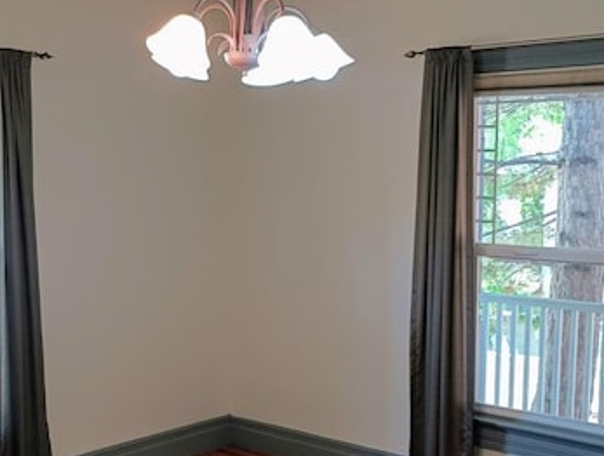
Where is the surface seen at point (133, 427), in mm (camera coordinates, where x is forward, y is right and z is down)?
(5127, -945, 1116)

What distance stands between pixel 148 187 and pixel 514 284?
2.01m

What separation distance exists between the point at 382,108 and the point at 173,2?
1324 mm

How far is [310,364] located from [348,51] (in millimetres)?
1735

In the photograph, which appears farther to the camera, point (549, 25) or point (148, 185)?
point (148, 185)

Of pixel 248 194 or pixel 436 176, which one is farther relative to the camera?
pixel 248 194

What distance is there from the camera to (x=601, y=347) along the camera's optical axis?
4317mm

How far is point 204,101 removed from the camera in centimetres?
542

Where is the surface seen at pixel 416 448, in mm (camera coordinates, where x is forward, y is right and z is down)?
(4647, 574, 1101)

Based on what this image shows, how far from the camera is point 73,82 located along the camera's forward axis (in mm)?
4706

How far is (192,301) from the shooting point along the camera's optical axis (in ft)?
17.8

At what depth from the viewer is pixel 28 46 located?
4493 mm

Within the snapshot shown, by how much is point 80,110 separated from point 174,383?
1.67 meters

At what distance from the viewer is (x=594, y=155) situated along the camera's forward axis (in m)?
4.26

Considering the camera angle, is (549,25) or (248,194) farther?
(248,194)

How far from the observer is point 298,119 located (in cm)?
521

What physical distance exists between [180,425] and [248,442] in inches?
17.8

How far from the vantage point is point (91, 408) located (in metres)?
4.89

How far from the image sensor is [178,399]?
538 cm

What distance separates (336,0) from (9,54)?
1.73 m

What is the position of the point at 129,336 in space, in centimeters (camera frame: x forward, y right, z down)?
(509, -95, 60)
